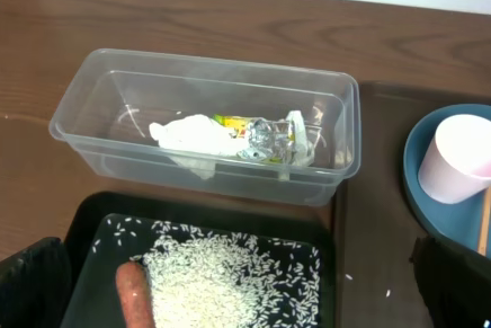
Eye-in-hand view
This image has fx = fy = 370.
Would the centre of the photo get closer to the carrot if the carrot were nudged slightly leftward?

No

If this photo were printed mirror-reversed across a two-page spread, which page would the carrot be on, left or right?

Right

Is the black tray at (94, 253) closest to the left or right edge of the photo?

Left

